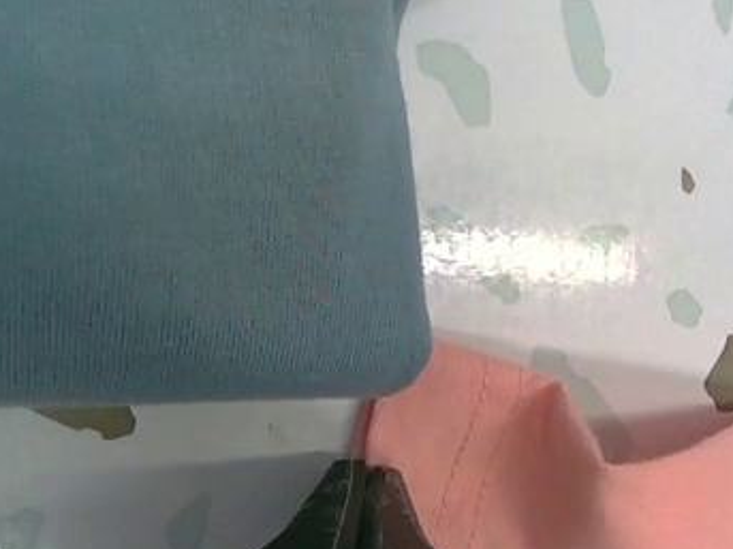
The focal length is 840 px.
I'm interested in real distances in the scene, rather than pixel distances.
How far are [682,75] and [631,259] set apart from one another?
3.8cm

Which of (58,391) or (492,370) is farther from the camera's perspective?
(492,370)

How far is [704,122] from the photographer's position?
16.8cm

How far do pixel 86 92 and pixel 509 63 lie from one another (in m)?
0.085

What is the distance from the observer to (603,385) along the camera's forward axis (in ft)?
0.536

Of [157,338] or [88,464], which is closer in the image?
[157,338]

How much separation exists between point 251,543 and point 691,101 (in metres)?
0.121

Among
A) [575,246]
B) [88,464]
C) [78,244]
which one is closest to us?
[78,244]

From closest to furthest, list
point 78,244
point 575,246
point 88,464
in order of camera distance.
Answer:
point 78,244 < point 88,464 < point 575,246

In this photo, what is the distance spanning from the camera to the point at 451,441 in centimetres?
15.5

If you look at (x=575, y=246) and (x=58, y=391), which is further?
(x=575, y=246)

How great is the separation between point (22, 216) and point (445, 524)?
0.317 ft

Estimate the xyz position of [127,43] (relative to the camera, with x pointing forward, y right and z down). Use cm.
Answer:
(9.8, -2.7, -2.6)

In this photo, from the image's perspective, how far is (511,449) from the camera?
6.22 inches

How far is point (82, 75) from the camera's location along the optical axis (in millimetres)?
97

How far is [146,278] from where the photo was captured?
4.00 inches

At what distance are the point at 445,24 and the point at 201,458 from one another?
0.088 metres

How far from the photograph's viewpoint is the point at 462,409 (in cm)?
15.5

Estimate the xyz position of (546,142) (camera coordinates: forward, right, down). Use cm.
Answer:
(15.9, 3.4, -2.5)

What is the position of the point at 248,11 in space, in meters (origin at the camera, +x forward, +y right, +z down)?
(0.103, -0.014, -0.031)

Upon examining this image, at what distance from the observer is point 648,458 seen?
0.166 metres

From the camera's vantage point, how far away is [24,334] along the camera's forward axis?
0.323ft
